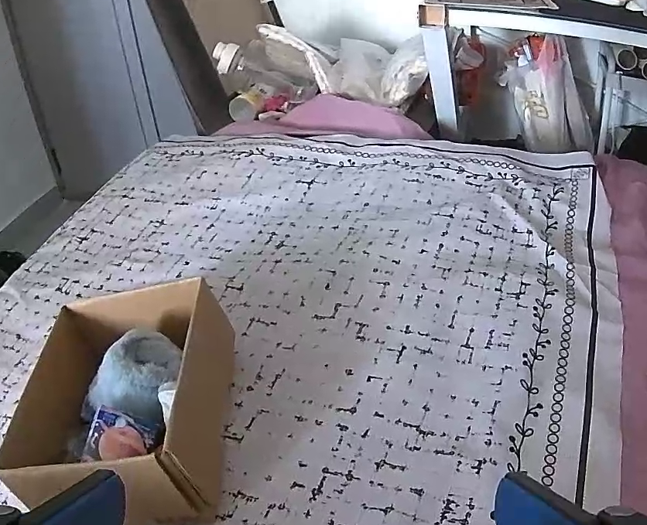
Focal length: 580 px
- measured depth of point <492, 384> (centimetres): 49
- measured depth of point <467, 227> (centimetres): 68
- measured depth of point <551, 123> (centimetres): 109
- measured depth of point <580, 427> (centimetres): 44
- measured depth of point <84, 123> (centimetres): 175
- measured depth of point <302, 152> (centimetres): 90
